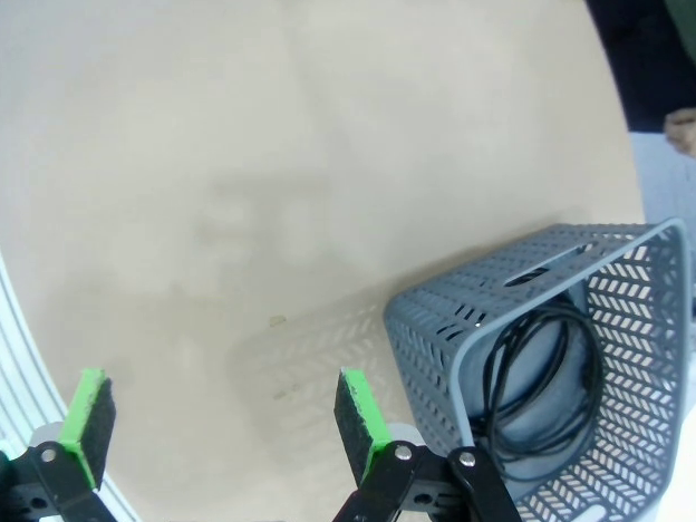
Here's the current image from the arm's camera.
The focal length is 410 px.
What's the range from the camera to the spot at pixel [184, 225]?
about 26 cm
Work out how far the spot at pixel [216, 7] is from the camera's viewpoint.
about 24 cm
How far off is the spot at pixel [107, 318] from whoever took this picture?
about 25 cm
